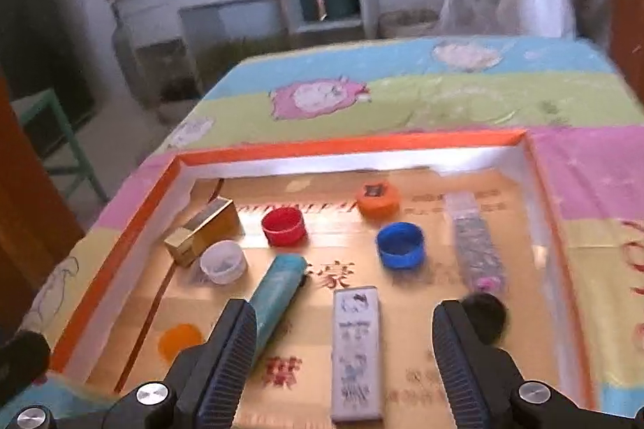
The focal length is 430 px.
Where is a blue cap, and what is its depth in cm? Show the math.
Pixel: (399, 244)
Endpoints: (376, 245), (423, 245)
Size in the image = 423 − 376 = 47 px
Real size ≈ 3.0 cm
Depth = focal length × real size / size in the image = 430 × 3.0 / 47 = 27.4 cm
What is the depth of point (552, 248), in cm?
23.5
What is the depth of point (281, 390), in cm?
21.4
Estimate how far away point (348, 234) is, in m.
0.295
